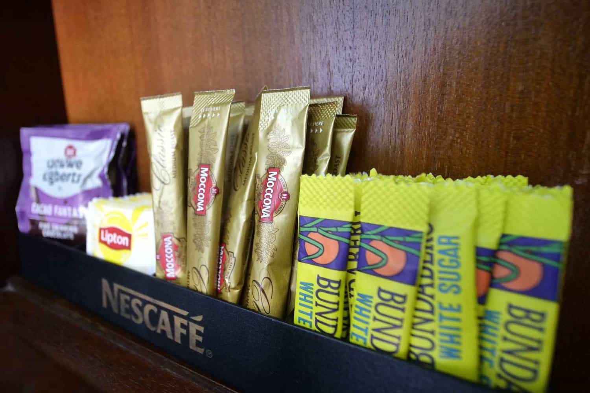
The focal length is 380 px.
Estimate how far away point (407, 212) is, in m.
0.128
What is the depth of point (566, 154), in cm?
15.0
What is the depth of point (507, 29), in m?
0.153
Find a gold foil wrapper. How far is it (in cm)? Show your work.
Location: (276, 197)
Edge pixels: (265, 313), (286, 89)
Size in the image = sqrt((286 - 265)^2 + (313 - 89)^2) = 225 px
Physical size: about 9.7 cm
Distance = focal length * physical size / size in the image = 380 * 9.7 / 225 = 16.4 cm
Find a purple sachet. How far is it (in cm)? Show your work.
Location: (68, 176)
Edge pixels: (28, 231), (106, 124)
Size in the image = sqrt((106 - 28)^2 + (231 - 124)^2) = 132 px
Physical size: about 9.0 cm
Distance = focal length * physical size / size in the image = 380 * 9.0 / 132 = 25.9 cm
